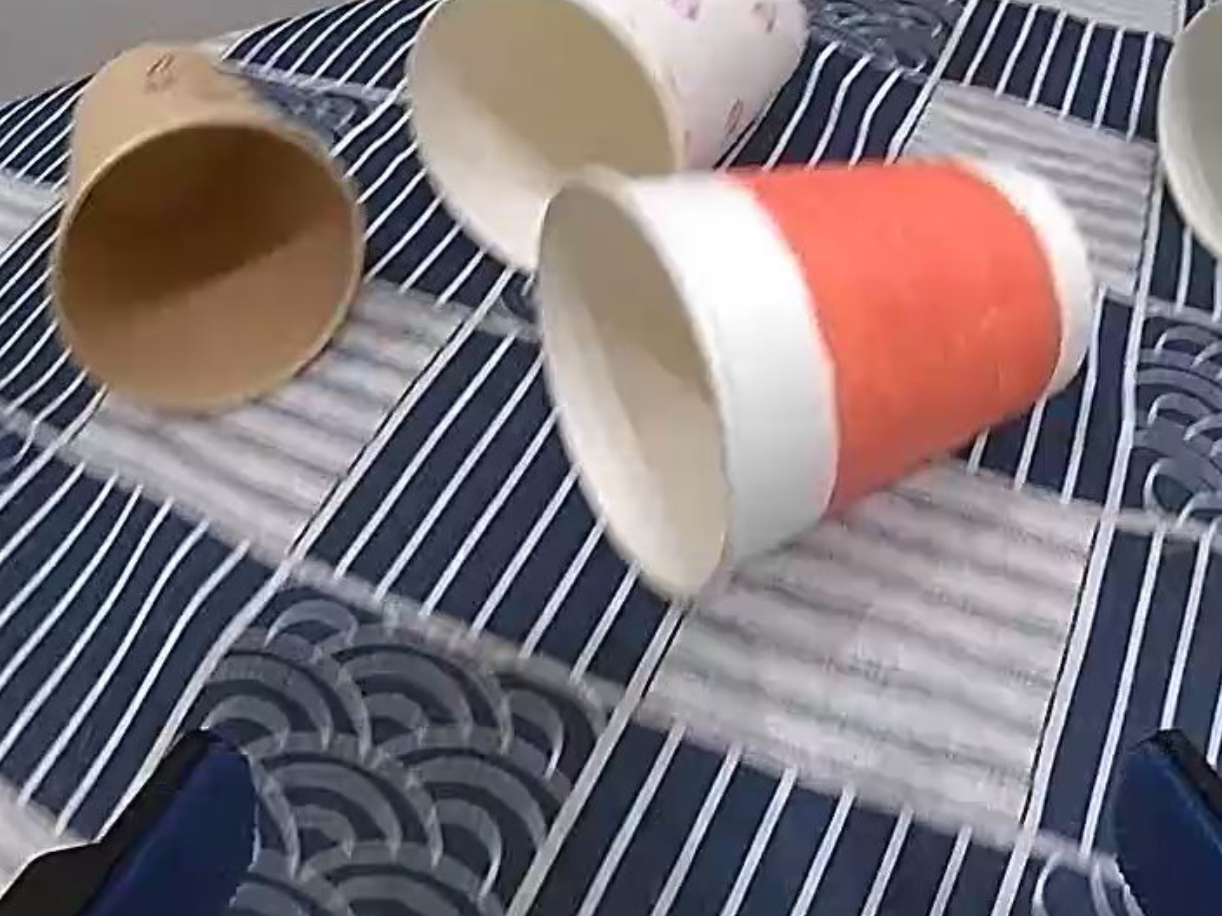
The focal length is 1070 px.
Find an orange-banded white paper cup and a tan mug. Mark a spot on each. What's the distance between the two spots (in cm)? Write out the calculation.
Orange-banded white paper cup: at (763, 348), depth ≈ 15.6 cm
Tan mug: at (212, 230), depth ≈ 24.4 cm
Offset in the image plane ≈ 13.3 cm
Depth offset = 24.4 − 15.6 = 8.8 cm
Total distance = √(offset in the image plane² + depth offset²) = √(13.3² + 8.8²) = 15.9 cm
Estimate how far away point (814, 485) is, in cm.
16.8
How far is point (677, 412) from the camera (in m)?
0.21
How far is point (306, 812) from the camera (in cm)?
17.1
